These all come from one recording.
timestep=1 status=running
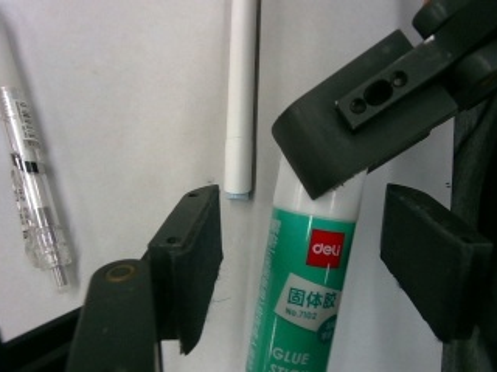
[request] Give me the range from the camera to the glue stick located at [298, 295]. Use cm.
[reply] 8.9
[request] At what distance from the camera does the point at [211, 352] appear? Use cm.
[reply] 15.3
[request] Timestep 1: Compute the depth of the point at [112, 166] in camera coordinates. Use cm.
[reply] 16.8
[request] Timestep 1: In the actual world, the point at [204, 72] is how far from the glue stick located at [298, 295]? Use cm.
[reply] 12.8
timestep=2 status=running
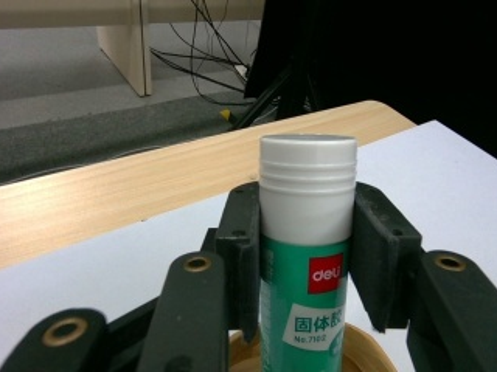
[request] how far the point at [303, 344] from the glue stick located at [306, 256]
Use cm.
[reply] 2.2
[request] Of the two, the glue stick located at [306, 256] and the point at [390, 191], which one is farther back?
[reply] point at [390, 191]
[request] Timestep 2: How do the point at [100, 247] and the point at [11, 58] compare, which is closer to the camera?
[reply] point at [100, 247]
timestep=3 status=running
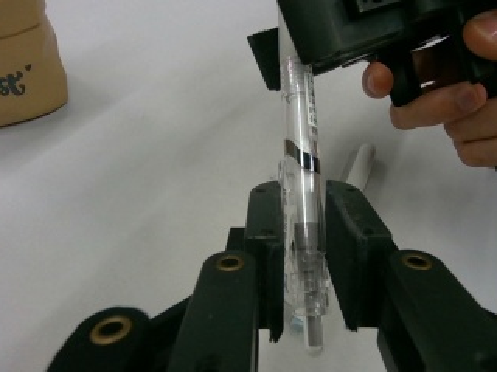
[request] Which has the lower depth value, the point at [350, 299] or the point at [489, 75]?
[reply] point at [350, 299]
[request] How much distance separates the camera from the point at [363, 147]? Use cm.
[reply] 24.8
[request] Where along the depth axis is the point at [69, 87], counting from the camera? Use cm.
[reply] 24.4
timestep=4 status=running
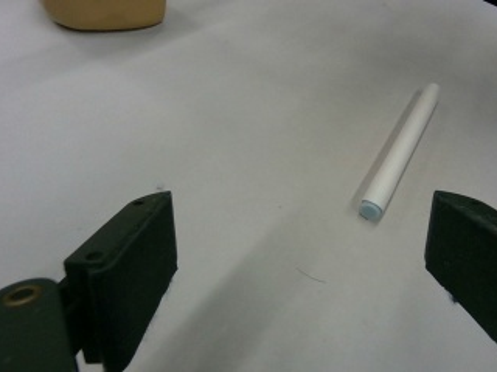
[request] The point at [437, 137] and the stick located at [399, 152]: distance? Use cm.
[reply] 5.2
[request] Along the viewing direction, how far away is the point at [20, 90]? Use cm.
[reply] 19.4
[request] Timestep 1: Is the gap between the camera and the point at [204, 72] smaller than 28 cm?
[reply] yep
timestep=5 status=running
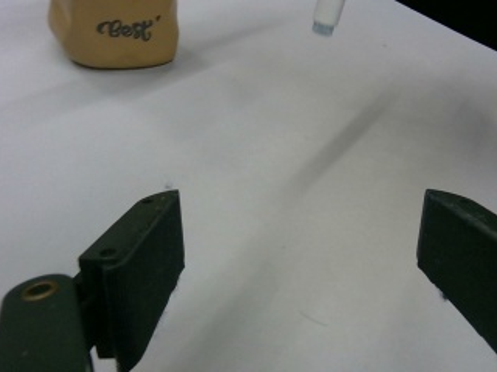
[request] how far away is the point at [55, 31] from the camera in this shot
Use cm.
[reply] 23.1
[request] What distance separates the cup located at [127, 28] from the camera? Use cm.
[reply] 22.2
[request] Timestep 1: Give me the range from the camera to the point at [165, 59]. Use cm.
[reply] 17.6
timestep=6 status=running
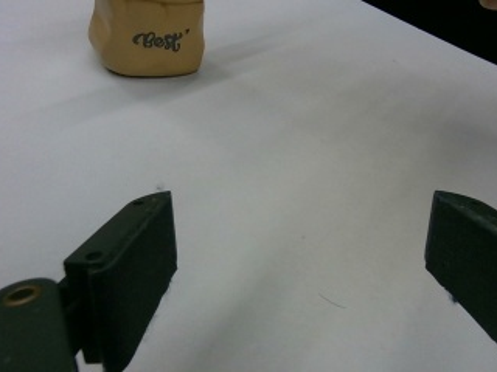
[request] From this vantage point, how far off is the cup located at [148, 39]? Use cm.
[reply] 24.0
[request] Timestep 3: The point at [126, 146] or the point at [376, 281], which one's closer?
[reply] point at [376, 281]
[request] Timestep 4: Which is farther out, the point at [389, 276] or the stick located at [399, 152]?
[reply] stick located at [399, 152]
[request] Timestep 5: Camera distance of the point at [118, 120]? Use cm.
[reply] 21.6
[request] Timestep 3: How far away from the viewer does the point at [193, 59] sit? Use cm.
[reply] 28.6
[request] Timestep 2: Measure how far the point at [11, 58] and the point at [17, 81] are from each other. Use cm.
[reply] 24.4
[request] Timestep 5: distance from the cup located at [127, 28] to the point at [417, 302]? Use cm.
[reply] 23.7
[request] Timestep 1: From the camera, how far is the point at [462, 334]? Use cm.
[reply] 6.8
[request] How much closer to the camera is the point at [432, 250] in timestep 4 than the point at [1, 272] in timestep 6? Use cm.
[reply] 5.7
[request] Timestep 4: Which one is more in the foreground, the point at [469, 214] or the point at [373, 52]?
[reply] point at [469, 214]
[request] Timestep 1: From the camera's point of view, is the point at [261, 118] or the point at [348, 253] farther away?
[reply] point at [261, 118]
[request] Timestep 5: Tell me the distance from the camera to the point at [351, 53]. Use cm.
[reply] 34.0
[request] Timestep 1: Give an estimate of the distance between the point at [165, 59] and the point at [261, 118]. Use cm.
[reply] 5.8
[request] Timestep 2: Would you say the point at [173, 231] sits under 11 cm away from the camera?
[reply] nope
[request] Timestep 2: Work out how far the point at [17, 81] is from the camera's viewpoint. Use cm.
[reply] 160.6
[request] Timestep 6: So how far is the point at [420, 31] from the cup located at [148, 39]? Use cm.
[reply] 43.0
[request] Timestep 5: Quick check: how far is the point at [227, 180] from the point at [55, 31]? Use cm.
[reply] 15.5
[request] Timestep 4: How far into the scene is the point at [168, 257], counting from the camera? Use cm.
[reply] 9.5
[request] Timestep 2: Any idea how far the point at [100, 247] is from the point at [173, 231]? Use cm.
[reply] 4.8
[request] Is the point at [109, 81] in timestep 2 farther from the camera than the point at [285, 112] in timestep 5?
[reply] yep
